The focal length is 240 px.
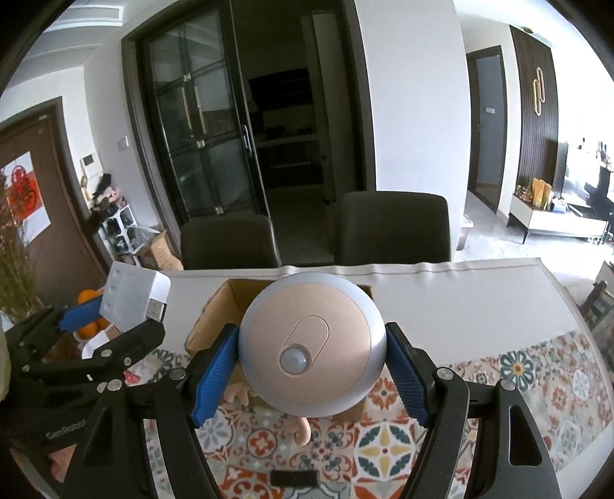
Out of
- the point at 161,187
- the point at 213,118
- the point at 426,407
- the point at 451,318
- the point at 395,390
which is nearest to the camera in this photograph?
the point at 426,407

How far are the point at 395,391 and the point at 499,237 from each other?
2398 millimetres

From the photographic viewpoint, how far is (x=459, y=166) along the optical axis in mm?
1121

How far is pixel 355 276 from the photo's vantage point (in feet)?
1.863

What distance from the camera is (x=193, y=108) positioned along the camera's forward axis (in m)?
1.161

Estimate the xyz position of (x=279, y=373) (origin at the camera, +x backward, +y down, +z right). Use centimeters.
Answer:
(-9.1, 4.5, -1.3)

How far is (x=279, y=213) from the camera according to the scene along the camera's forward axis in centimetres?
265.1

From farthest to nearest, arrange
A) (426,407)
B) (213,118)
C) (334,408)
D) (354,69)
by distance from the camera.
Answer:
(213,118) → (354,69) → (334,408) → (426,407)

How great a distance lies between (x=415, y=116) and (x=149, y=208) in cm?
194.0

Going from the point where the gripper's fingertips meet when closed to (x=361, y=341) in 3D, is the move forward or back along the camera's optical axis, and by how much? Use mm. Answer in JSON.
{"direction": "back", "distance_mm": 36}

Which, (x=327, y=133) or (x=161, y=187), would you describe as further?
(x=161, y=187)

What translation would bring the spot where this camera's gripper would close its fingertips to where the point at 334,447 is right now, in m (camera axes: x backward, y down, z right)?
(-0.139, 0.229, 0.033)

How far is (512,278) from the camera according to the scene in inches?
18.08

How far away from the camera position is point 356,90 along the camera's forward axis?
100.0cm

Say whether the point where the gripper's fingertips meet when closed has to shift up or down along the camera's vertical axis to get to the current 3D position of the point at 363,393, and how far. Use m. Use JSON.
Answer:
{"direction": "down", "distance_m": 0.021}

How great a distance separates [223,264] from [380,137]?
1.024 metres

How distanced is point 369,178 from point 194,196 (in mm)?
1243

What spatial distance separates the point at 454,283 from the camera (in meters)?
0.492

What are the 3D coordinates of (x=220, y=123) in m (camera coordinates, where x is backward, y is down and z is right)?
(-1.228, -0.890, -0.568)

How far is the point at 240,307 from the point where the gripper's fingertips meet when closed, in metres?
0.305

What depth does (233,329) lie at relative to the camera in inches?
4.19

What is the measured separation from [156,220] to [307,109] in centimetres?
219.4

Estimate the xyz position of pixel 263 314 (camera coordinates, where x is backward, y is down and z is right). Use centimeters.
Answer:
(-10.0, 2.2, -2.0)

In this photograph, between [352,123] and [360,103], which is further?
[352,123]

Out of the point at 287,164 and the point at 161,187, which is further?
the point at 287,164

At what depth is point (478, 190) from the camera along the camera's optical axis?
9.130ft

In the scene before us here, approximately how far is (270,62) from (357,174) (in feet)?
7.185
